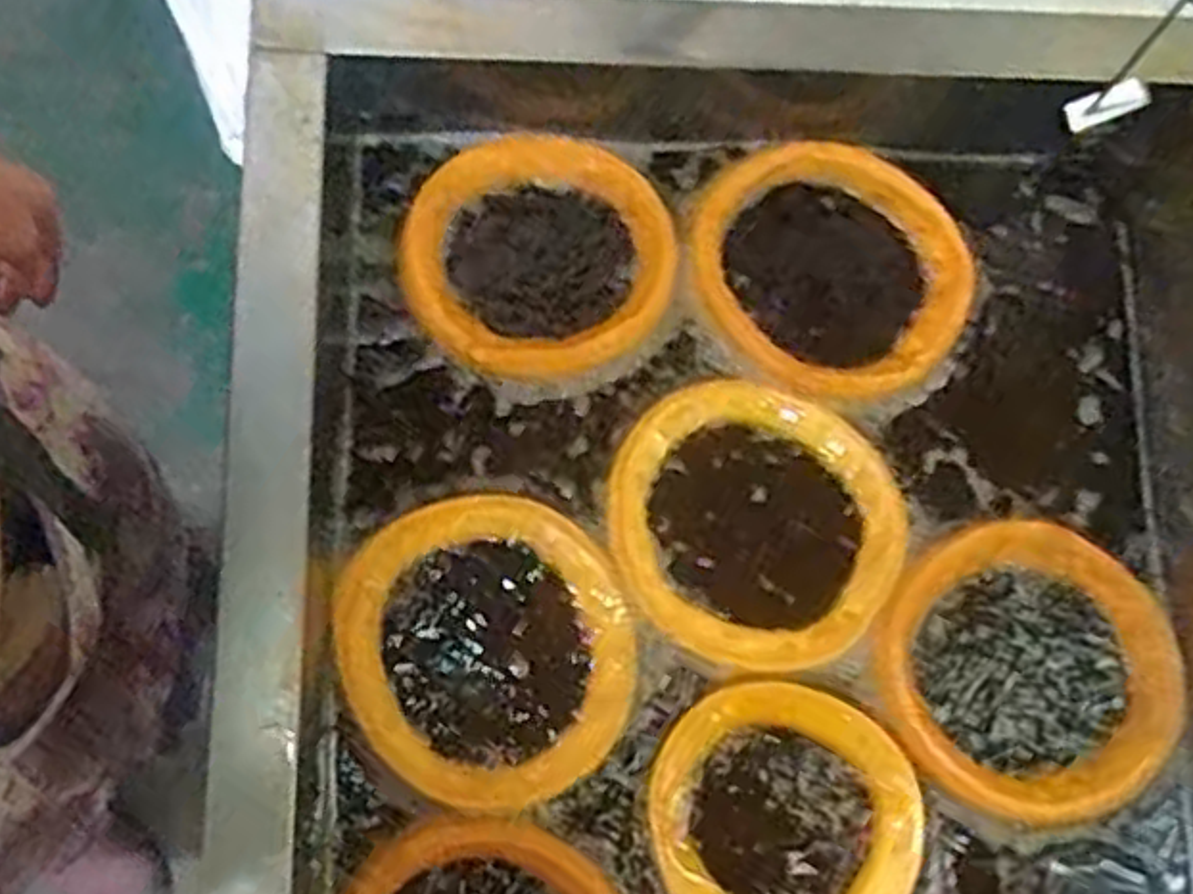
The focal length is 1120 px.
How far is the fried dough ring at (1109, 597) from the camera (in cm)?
61.8
